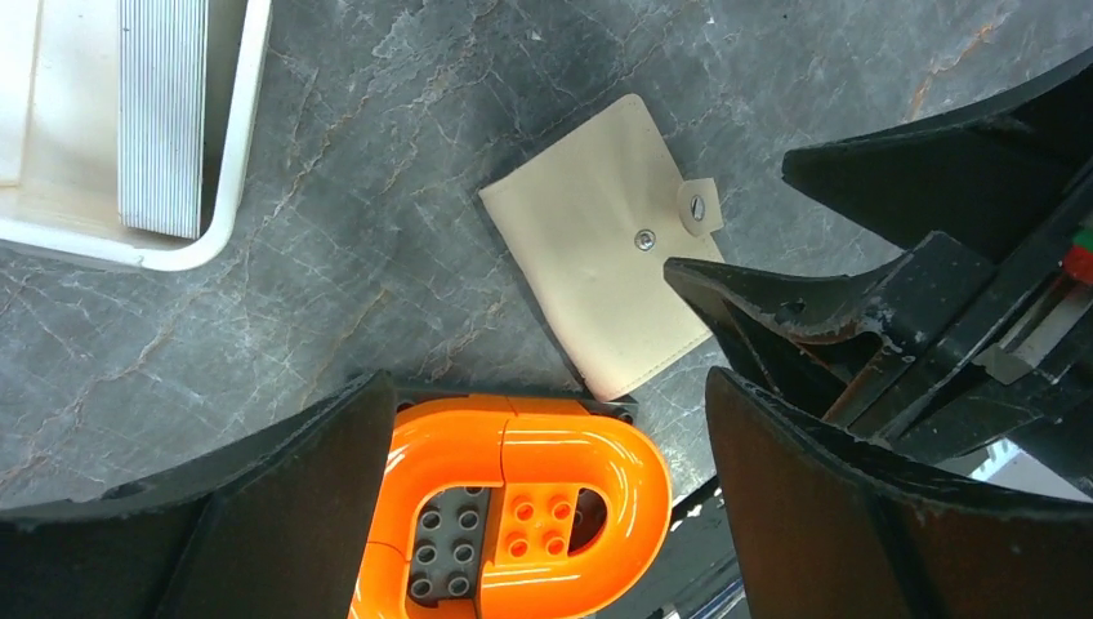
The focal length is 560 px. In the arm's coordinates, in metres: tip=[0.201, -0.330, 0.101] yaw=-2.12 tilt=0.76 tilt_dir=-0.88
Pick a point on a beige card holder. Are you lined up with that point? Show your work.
Beige card holder: pixel (597, 212)
Where the gripper would land if it went straight down: (487, 319)
Gap right in the picture ≈ 0.040 m
Gap up in the picture ≈ 0.044 m
Picture right, in the arm's axes = (cos(yaw), sin(yaw)) = (cos(-2.12), sin(-2.12)) = (-0.522, -0.853)
Picture up, in the arm's axes = (-sin(yaw), cos(yaw)) = (0.853, -0.522)
Move = gap right × picture right + gap up × picture up = 0.040 × (-0.522, -0.853) + 0.044 × (0.853, -0.522) = (0.017, -0.057) m
New position = tip + move = (0.201, -0.330) + (0.017, -0.057) = (0.218, -0.387) m
Length of the move = √(0.017² + (-0.057)²) = 0.059 m
Lined up (within 0.02 m)? 0.059 ≥ 0.02, so no
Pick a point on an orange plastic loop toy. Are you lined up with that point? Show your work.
Orange plastic loop toy: pixel (525, 448)
Where the gripper would land if it went straight down: (487, 319)
Gap right in the picture ≈ 0.010 m
Gap up in the picture ≈ -0.048 m
Picture right, in the arm's axes = (cos(yaw), sin(yaw)) = (cos(-2.12), sin(-2.12)) = (-0.522, -0.853)
Picture up, in the arm's axes = (-sin(yaw), cos(yaw)) = (0.853, -0.522)
Move = gap right × picture right + gap up × picture up = 0.010 × (-0.522, -0.853) + (-0.048) × (0.853, -0.522) = (-0.046, 0.017) m
New position = tip + move = (0.201, -0.330) + (-0.046, 0.017) = (0.155, -0.313) m
Length of the move = √((-0.046)² + 0.017²) = 0.049 m
Lined up (within 0.02 m)? 0.049 ≥ 0.02, so no
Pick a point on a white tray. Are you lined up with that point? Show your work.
White tray: pixel (58, 39)
Where the gripper would land if it went straight down: (487, 319)
Gap right in the picture ≈ -0.133 m
Gap up in the picture ≈ 0.099 m
Picture right, in the arm's axes = (cos(yaw), sin(yaw)) = (cos(-2.12), sin(-2.12)) = (-0.522, -0.853)
Picture up, in the arm's axes = (-sin(yaw), cos(yaw)) = (0.853, -0.522)
Move = gap right × picture right + gap up × picture up = -0.133 × (-0.522, -0.853) + 0.099 × (0.853, -0.522) = (0.154, 0.062) m
New position = tip + move = (0.201, -0.330) + (0.154, 0.062) = (0.355, -0.268) m
Length of the move = √(0.154² + 0.062²) = 0.166 m
Lined up (within 0.02 m)? 0.166 ≥ 0.02, so no
